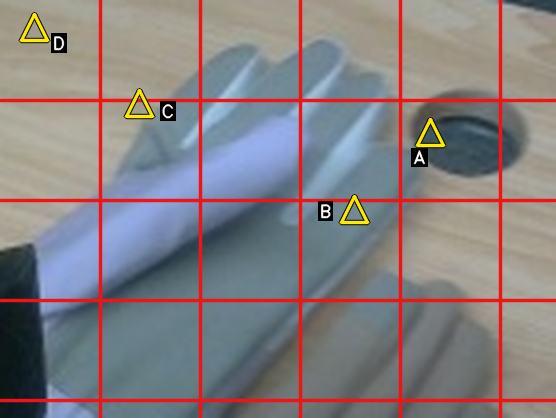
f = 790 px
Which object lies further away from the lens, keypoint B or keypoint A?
keypoint A
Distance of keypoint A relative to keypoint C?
approximately 13.4 centimeters
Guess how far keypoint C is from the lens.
approximately 37.1 centimeters
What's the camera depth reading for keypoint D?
approximately 40.8 centimeters
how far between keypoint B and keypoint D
approximately 21.0 centimeters
